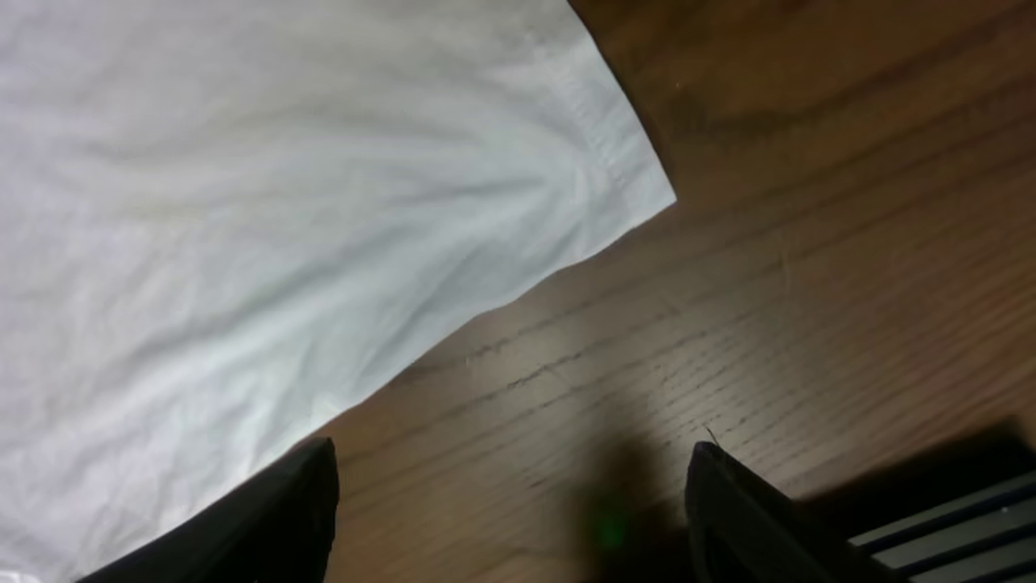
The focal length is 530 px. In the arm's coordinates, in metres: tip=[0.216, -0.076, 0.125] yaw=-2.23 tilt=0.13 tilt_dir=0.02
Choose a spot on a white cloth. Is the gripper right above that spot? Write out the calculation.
White cloth: at (308, 172)
Spot straight below the gripper: (541, 266)
Offset right in the image: about -0.101 m
Offset up in the image: about 0.038 m
Image right, in the arm's axes = (cos(yaw), sin(yaw)) = (cos(-2.23), sin(-2.23)) = (-0.612, -0.790)
Image up, in the arm's axes = (-sin(yaw), cos(yaw)) = (0.790, -0.612)
Move = offset right * image right + offset up * image up = -0.101 * (-0.612, -0.790) + 0.038 * (0.790, -0.612) = (0.092, 0.057) m
Target = tip + move = (0.216, -0.076) + (0.092, 0.057) = (0.308, -0.019) m
Distance to move = sqrt(0.092^2 + 0.057^2) = 0.108 m
Lined up (within 0.02 m)? 0.108 >= 0.02, so no
